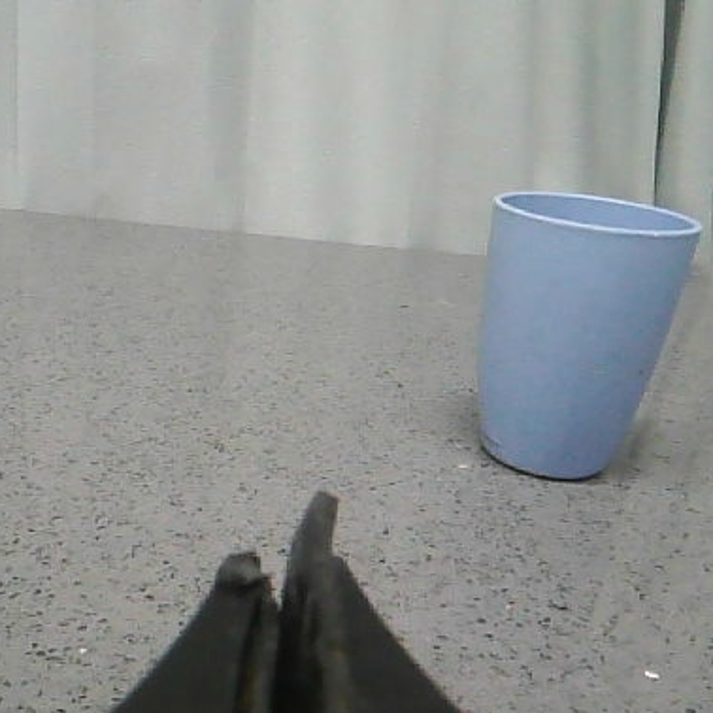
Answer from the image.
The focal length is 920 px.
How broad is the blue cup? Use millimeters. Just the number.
67

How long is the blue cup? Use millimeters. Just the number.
121

